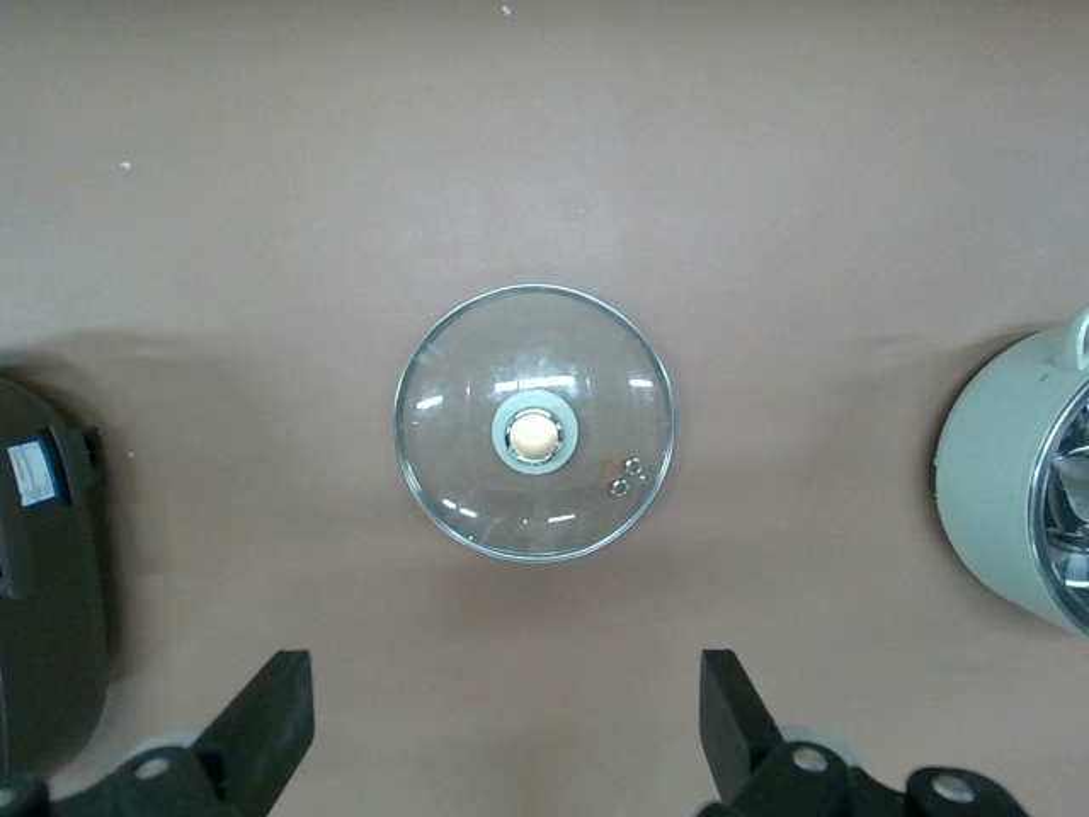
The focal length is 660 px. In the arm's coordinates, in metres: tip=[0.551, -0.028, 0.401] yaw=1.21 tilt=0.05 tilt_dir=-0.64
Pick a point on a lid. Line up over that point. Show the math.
Lid: at (535, 417)
Spot straight below the gripper: (543, 434)
Error right in the image ≈ -0.006 m
Error up in the image ≈ 0.013 m
Image right, in the arm's axes = (cos(yaw), sin(yaw)) = (cos(1.21), sin(1.21)) = (0.353, 0.936)
Image up, in the arm's axes = (-sin(yaw), cos(yaw)) = (-0.936, 0.353)
Move = error right * image right + error up * image up = -0.006 * (0.353, 0.936) + 0.013 * (-0.936, 0.353) = (-0.014, -0.001) m
Goal = tip + move = (0.551, -0.028) + (-0.014, -0.001) = (0.537, -0.029) m
Distance to move = sqrt((-0.014)^2 + (-0.001)^2) = 0.014 m
Lined up to begin with (within 0.02 m)? 0.014 < 0.02, so yes
